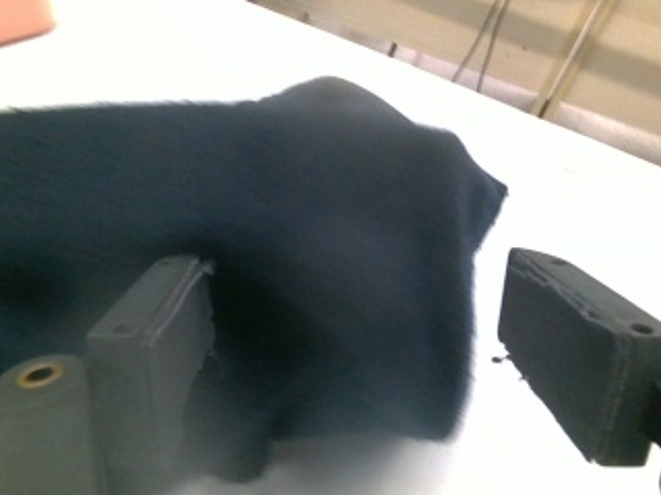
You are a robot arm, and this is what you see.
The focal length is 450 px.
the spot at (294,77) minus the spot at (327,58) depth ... -0.074 meters.
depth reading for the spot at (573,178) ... 0.326 meters.
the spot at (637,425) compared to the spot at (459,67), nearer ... The spot at (637,425).
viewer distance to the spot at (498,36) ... 1.318 meters.
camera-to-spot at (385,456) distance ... 0.179 meters.
